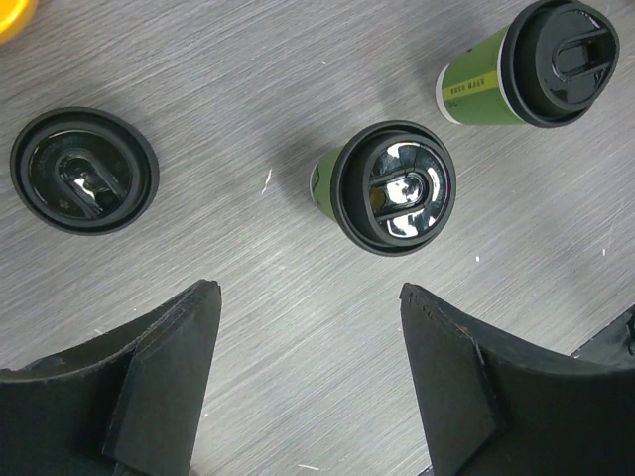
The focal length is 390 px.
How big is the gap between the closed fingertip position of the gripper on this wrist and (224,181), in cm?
20.6

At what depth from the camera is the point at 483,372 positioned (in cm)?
7.8

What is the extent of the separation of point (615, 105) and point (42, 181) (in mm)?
566

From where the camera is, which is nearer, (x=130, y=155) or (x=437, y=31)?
(x=130, y=155)

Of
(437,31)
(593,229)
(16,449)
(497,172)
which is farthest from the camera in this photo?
(593,229)

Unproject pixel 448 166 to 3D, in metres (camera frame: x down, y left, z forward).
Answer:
(-0.047, -0.084, 0.249)

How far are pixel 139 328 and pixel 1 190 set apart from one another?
27.0 centimetres

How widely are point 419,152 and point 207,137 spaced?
0.174 m

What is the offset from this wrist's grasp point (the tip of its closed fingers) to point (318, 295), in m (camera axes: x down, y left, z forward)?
(0.034, -0.004, 0.221)

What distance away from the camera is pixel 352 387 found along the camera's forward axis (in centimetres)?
39.8

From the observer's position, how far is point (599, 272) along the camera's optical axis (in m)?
0.476

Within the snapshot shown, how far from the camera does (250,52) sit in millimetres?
317

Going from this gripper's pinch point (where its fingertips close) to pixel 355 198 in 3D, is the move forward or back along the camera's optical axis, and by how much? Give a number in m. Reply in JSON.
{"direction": "forward", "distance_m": 0.089}

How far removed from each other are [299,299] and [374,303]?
0.078m

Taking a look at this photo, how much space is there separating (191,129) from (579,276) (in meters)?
0.466

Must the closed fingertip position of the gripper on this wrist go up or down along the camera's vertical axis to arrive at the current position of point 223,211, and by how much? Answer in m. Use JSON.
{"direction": "up", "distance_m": 0.042}

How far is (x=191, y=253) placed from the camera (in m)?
0.330

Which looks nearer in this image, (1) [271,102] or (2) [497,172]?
(1) [271,102]

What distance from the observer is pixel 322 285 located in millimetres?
370

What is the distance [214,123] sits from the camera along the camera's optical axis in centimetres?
31.8

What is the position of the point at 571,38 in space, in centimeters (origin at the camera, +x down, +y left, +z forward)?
(-13.7, -17.2, 26.1)

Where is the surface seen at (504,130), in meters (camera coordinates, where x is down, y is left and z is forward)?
(-0.114, -0.193, 0.402)

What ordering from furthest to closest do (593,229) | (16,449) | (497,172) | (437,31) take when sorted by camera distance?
1. (593,229)
2. (497,172)
3. (437,31)
4. (16,449)

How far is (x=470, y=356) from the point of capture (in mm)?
84

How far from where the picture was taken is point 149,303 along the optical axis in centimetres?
32.6

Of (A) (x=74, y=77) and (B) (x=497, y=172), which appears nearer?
(A) (x=74, y=77)

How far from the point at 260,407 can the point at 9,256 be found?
0.245 meters
